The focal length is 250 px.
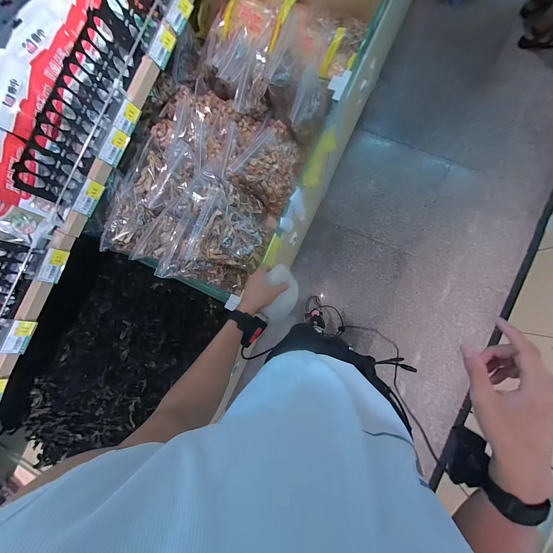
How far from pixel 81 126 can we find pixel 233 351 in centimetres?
57.5

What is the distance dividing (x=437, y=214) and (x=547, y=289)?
1.958 feet

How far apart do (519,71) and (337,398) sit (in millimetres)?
2106

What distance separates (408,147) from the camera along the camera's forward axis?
61.06 inches

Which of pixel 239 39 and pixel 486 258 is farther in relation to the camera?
pixel 486 258

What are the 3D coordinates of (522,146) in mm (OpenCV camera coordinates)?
(1371, -725, 1410)

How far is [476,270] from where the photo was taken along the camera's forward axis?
4.657 ft

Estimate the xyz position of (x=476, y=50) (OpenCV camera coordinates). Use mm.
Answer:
(1246, -1411, 1576)

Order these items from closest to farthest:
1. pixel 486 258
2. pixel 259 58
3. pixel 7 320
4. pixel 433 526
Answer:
1. pixel 433 526
2. pixel 7 320
3. pixel 259 58
4. pixel 486 258

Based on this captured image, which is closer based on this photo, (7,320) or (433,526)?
(433,526)

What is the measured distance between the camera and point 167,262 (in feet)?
2.199

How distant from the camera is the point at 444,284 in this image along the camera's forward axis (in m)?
1.424

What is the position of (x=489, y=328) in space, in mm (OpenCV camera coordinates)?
(1172, 286, 1390)

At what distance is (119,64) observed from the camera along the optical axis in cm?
55.4

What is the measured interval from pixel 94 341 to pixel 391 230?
4.852 ft

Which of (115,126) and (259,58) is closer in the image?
(115,126)

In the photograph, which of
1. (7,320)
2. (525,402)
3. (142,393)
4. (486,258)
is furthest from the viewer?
(486,258)

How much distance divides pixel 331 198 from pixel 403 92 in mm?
725

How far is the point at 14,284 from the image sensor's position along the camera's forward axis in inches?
21.17

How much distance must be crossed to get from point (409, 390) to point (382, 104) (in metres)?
1.651

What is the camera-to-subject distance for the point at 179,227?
68.6cm

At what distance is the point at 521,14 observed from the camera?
1.441 meters

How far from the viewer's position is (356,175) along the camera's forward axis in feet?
4.884
